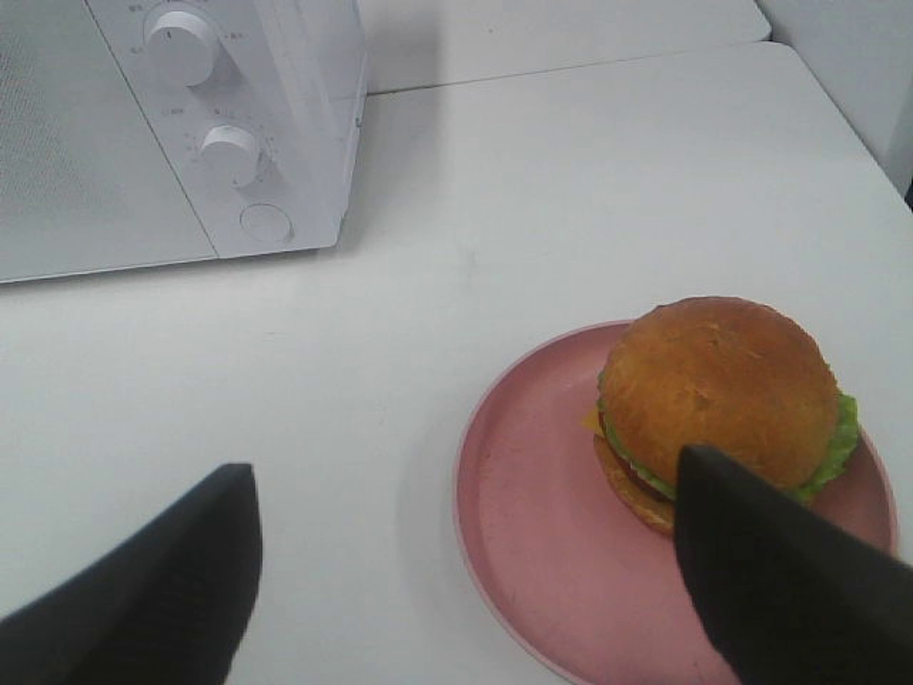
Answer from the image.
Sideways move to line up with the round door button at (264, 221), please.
13.1cm left
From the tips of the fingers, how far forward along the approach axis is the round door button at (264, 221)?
about 41.1cm
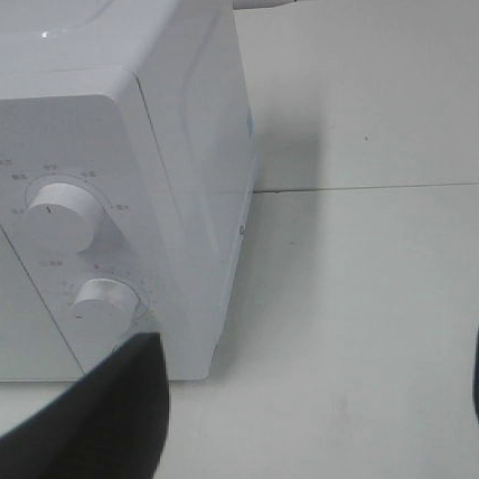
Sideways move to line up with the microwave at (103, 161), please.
9.5cm left
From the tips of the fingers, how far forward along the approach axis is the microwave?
about 16.3cm
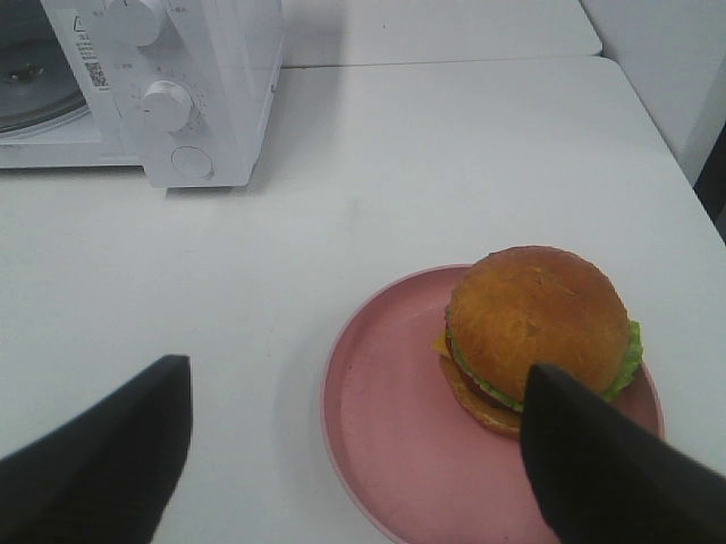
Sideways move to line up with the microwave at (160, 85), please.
15.0cm left
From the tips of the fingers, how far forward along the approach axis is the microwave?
about 36.3cm
